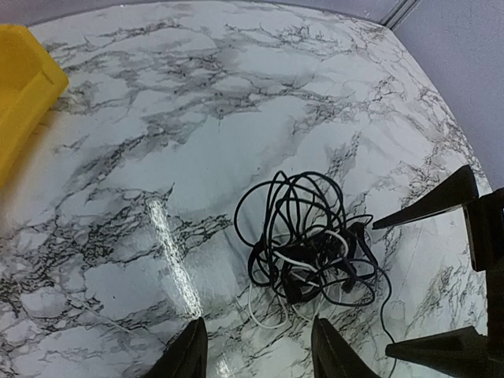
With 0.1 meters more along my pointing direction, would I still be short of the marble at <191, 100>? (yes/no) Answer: Yes
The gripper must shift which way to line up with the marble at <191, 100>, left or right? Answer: Left
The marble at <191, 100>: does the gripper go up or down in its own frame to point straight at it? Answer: Up
